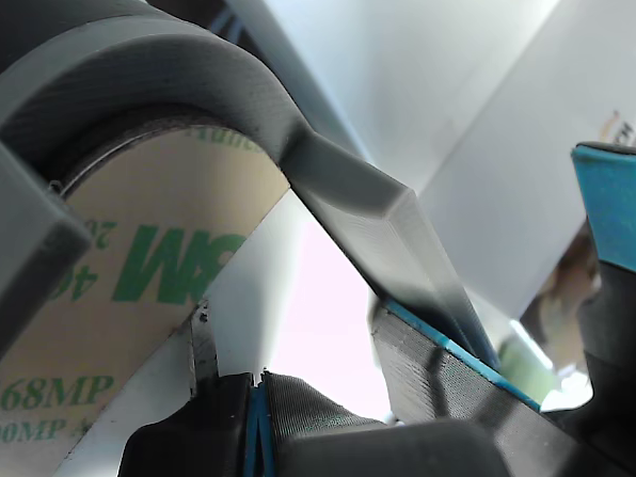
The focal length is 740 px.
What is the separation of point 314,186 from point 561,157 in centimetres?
23.2

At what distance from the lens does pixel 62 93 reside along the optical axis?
0.272ft

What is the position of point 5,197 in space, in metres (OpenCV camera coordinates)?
(-0.033, -0.004, 0.072)

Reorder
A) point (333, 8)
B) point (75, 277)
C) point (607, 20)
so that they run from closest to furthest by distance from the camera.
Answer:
point (75, 277)
point (333, 8)
point (607, 20)

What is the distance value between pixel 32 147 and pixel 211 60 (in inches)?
1.09

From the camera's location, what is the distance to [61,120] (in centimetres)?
8.5

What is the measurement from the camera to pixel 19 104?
0.08m

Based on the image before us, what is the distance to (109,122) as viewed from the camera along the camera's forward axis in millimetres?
89

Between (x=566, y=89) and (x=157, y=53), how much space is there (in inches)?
10.99

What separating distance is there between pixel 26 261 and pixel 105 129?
0.03 m

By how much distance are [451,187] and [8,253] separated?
11.14 inches

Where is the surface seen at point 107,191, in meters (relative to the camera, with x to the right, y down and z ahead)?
(-0.026, -0.006, 0.086)

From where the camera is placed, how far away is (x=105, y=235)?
0.294 ft

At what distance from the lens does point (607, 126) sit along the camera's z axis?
1.021ft

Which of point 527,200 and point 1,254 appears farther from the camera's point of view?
point 527,200

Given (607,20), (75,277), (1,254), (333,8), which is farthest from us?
(607,20)

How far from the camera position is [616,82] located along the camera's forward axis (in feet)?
1.04

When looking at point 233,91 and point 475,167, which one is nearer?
point 233,91

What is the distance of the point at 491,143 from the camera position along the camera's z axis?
1.095 ft

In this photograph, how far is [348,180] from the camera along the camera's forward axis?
0.11 m

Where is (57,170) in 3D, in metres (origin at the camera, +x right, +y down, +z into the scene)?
(-0.032, -0.008, 0.084)

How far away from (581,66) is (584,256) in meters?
0.10

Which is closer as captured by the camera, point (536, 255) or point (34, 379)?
point (34, 379)
